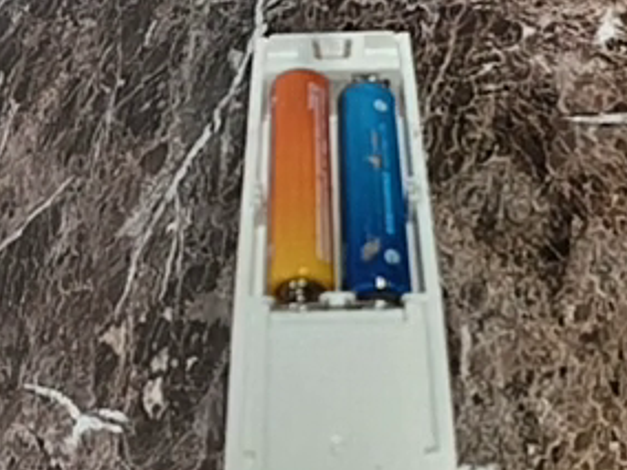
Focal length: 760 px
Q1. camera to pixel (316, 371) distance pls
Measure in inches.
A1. ~3.8 in.

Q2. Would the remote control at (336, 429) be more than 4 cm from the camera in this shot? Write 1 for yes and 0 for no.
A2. 1

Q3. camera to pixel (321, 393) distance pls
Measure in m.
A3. ~0.095 m.

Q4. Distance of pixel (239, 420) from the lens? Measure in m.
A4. ~0.093 m.

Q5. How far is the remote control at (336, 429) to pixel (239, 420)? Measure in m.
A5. ~0.012 m.

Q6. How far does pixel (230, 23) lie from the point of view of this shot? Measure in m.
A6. ~0.353 m.

